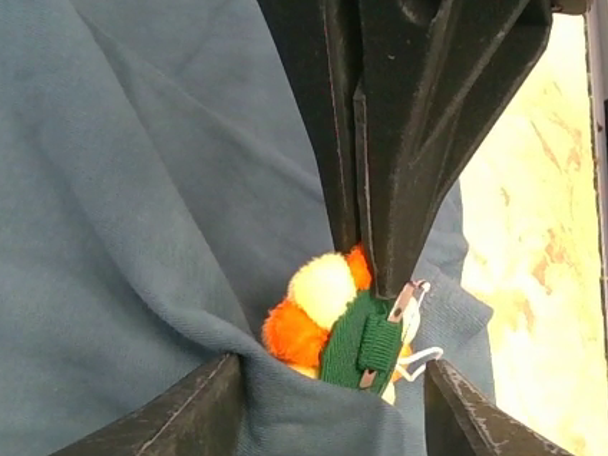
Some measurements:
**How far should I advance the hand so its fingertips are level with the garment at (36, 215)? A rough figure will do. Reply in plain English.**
About 4 cm along the axis.

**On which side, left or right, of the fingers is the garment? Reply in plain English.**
Left.

